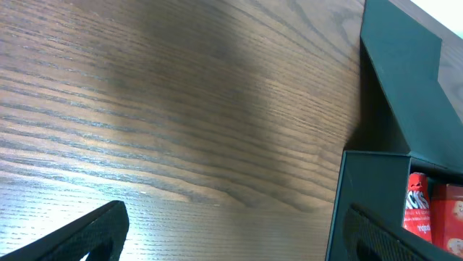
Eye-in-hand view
Question: Suppose a fan blew on the red packet seen at 417,217 from the side that faces away from the centre of the picture. Which way would it get pushed, right or left?
Answer: left

Question: To get rid of the red packet seen at 417,217 with a single half-width crop, which side should I cut away, right or left?
Answer: right

